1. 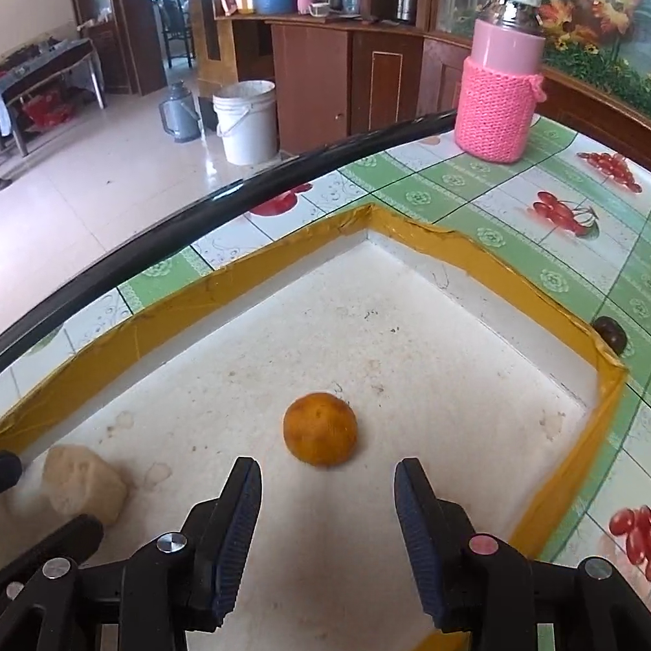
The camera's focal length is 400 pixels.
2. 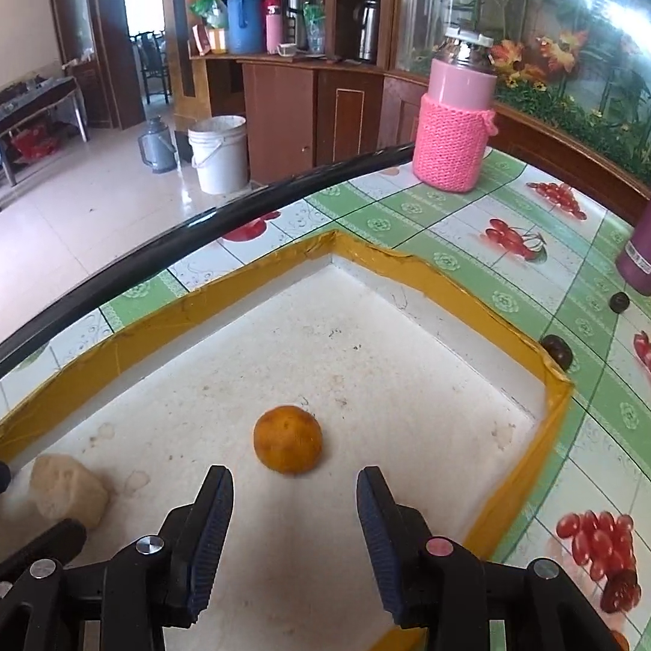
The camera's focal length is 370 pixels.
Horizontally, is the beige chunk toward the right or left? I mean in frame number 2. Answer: left
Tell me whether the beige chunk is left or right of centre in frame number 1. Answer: left
